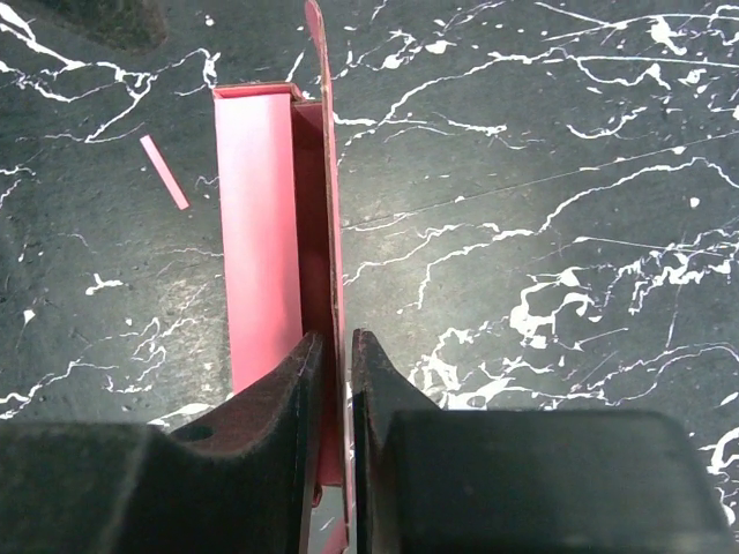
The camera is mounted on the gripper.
The spot at [51, 293] and the spot at [539, 469] differ in depth, and the closer of them is the spot at [539, 469].
Comparing how far the spot at [240, 266] and the spot at [375, 402] are from the camera, the farther is the spot at [240, 266].
The distance from the camera to the spot at [494, 236] is 23.7cm.
